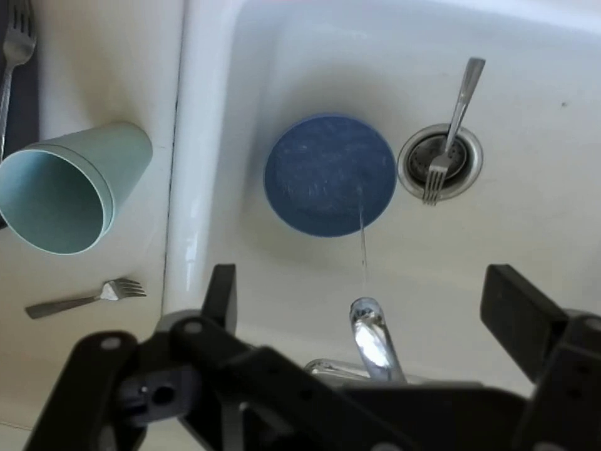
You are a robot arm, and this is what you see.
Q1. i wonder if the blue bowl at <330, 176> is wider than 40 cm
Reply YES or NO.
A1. NO

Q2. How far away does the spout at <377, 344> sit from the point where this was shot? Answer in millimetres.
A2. Approximately 379 mm.

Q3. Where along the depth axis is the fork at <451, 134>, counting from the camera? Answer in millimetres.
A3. The depth is 616 mm.

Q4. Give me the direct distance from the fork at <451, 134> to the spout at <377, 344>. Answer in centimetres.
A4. The distance is about 35.8 cm.

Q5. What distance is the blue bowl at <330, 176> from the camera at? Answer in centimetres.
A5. 59.2 cm or so.

